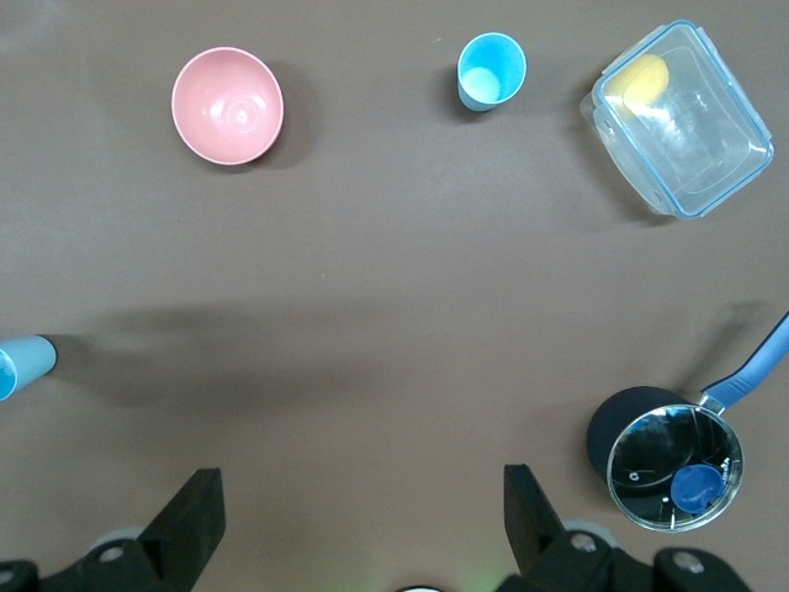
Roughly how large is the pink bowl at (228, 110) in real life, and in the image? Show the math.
Actual span: about 13.3 cm
Opposite edges: (186, 65), (269, 147)
Apparent span = sqrt((269 - 186)^2 + (147 - 65)^2) = 117 px
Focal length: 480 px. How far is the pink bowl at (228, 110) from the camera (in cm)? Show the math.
Distance from the camera = focal length * actual span / apparent span = 480 * 13.3 / 117 = 54.6 cm
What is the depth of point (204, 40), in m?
0.604
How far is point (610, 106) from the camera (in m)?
0.541
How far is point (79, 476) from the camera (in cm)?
69.7
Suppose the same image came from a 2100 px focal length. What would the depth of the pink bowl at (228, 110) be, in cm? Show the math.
Distance from the camera = focal length * actual span / apparent span = 2100 * 13.3 / 117 = 238.7 cm
